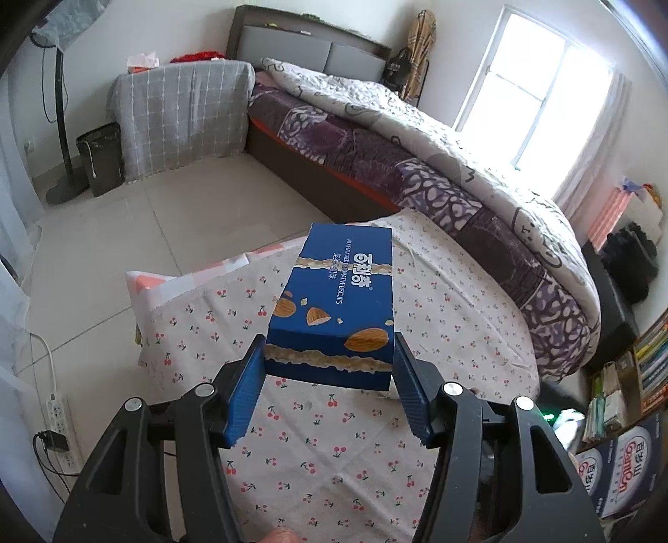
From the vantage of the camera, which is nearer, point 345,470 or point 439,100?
point 345,470

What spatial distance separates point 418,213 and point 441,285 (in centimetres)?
26.6

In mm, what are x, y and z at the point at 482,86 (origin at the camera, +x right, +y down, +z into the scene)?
(1535, -1911, 1704)

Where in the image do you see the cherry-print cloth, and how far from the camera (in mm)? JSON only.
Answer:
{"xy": [326, 450], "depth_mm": 253}

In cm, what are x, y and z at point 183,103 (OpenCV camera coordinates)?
(-64.5, -76.6, 81.1)

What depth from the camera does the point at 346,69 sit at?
1.569 meters

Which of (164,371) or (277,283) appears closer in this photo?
(164,371)

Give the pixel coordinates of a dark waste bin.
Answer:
(99, 161)

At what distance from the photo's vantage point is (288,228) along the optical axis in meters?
0.926

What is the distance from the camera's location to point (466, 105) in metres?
1.920

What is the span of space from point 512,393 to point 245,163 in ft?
4.499

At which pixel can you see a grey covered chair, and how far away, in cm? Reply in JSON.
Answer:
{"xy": [183, 117], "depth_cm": 86.0}

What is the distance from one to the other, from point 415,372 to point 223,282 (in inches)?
13.55

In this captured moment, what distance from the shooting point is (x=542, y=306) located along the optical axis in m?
0.504

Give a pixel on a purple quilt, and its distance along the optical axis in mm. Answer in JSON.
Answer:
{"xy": [379, 154], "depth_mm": 738}

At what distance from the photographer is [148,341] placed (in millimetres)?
294

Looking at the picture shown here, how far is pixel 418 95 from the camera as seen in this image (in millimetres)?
2143

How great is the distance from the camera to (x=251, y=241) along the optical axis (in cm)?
84.1

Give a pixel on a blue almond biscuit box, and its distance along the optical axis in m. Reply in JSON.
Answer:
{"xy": [338, 301], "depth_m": 0.121}

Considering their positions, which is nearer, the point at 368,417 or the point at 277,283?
the point at 368,417

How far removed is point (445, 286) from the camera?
48.7cm

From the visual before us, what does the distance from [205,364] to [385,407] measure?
242mm
